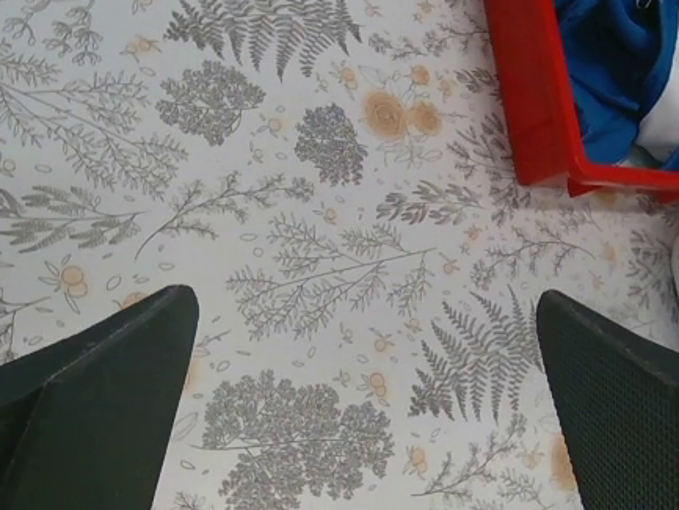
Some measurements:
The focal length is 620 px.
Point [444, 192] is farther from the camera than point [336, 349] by 8 cm.
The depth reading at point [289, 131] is 42 cm.
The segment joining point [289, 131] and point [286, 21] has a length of 9 cm.
